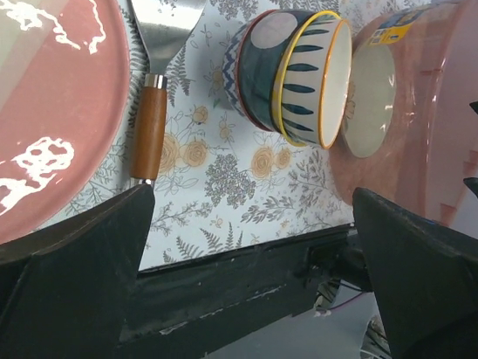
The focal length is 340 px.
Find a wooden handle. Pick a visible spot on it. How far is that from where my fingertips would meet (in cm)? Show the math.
Where the fingertips would meet: at (251, 194), depth ≈ 14.9 cm
Wooden handle: at (148, 138), depth ≈ 28.3 cm
Ahead = object depth - fingertip depth = 28.3 - 14.9 = 13.4 cm
Right of the fingertips ≈ -8.6 cm
Down from the fingertips ≈ -3.0 cm
Total distance = sqrt(ahead^2 + right^2 + down^2) = sqrt(13.4^2 + (-8.6)^2 + (-3.0)^2) = 16.2 cm
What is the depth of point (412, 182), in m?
0.422
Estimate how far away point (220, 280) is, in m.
0.409
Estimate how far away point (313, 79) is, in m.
0.255
